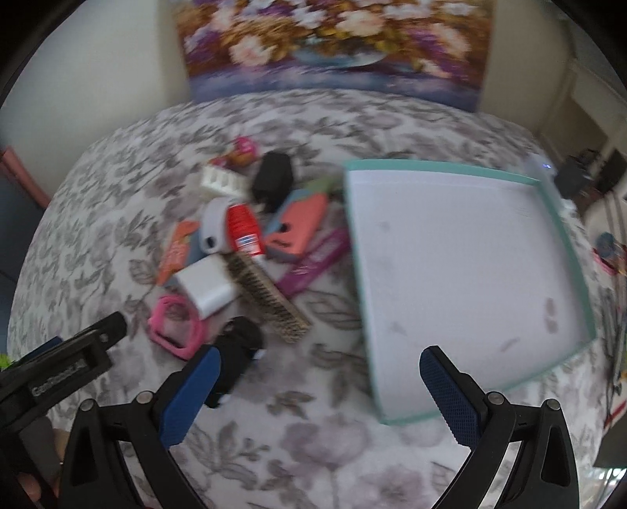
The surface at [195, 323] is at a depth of 18.2cm.
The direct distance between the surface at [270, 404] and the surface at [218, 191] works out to 19.5cm.
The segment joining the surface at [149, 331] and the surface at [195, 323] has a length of 6.7cm.
